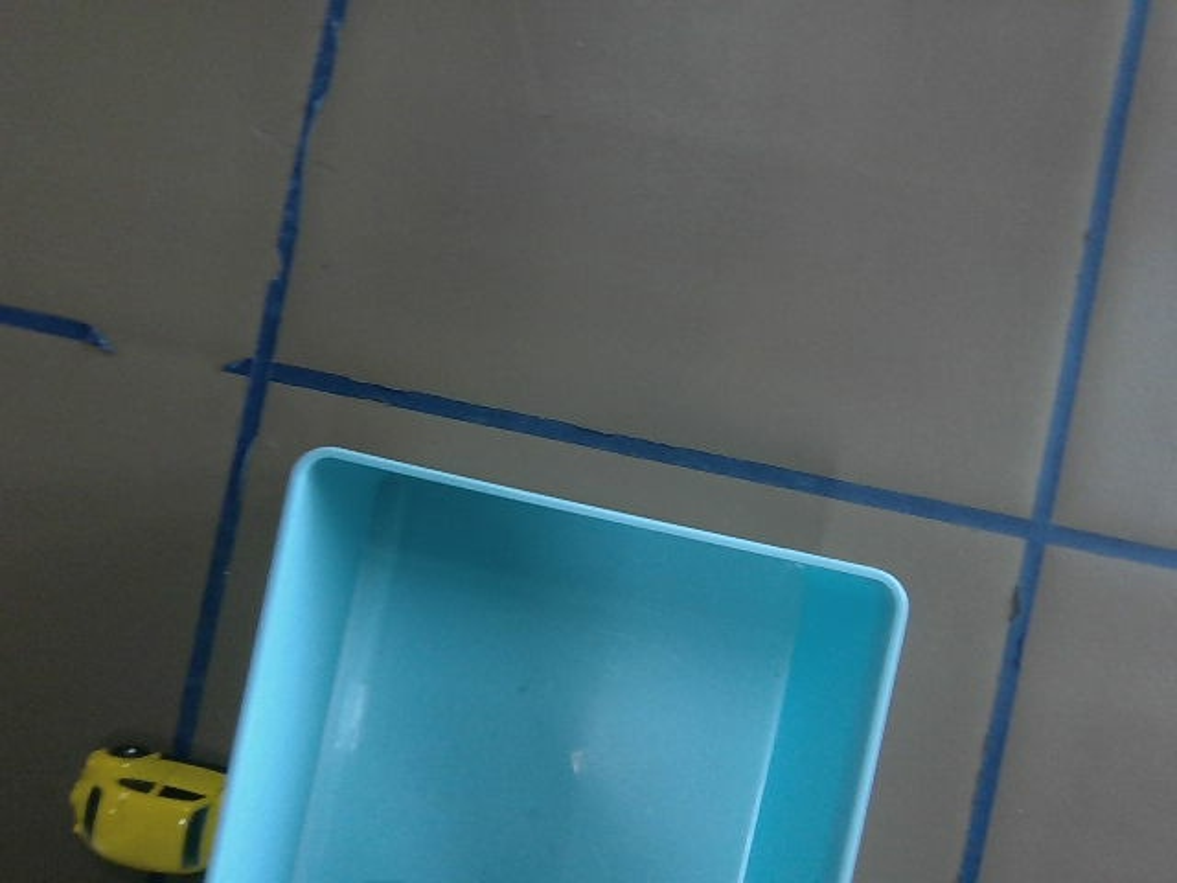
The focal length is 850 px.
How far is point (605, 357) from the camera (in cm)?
43.9
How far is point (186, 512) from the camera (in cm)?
43.6
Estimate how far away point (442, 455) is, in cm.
43.8
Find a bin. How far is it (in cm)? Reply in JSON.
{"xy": [552, 699], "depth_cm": 43.4}
